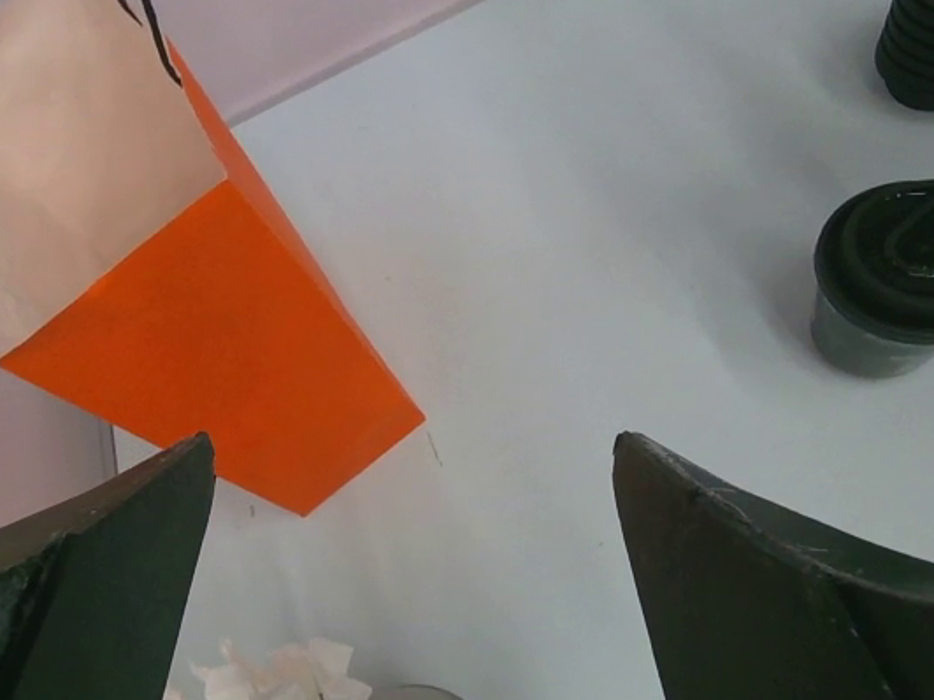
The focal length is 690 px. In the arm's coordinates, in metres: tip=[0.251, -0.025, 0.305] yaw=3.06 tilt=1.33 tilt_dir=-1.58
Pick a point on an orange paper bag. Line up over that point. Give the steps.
Orange paper bag: pixel (134, 276)
Spot straight below the gripper: (565, 591)
Error right in the picture: about -0.117 m
Error up in the picture: about 0.087 m
Picture right, in the arm's axes = (cos(yaw), sin(yaw)) = (cos(3.06), sin(3.06)) = (-0.997, 0.082)
Picture up, in the arm's axes = (-sin(yaw), cos(yaw)) = (-0.082, -0.997)
Move = error right * picture right + error up * picture up = -0.117 * (-0.997, 0.082) + 0.087 * (-0.082, -0.997) = (0.110, -0.096) m
New position = tip + move = (0.251, -0.025) + (0.110, -0.096) = (0.361, -0.121) m
Distance to move = sqrt(0.110^2 + (-0.096)^2) = 0.146 m
Lined up to begin with (within 0.02 m)? 0.146 >= 0.02, so no
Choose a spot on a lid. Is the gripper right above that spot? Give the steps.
Lid: pixel (894, 255)
Spot straight below the gripper: (565, 591)
Error right in the picture: about 0.180 m
Error up in the picture: about 0.134 m
Picture right, in the arm's axes = (cos(yaw), sin(yaw)) = (cos(3.06), sin(3.06)) = (-0.997, 0.082)
Picture up, in the arm's axes = (-sin(yaw), cos(yaw)) = (-0.082, -0.997)
Move = error right * picture right + error up * picture up = 0.180 * (-0.997, 0.082) + 0.134 * (-0.082, -0.997) = (-0.190, -0.119) m
New position = tip + move = (0.251, -0.025) + (-0.190, -0.119) = (0.061, -0.144) m
Distance to move = sqrt((-0.190)^2 + (-0.119)^2) = 0.224 m
Lined up (within 0.02 m)? 0.224 >= 0.02, so no
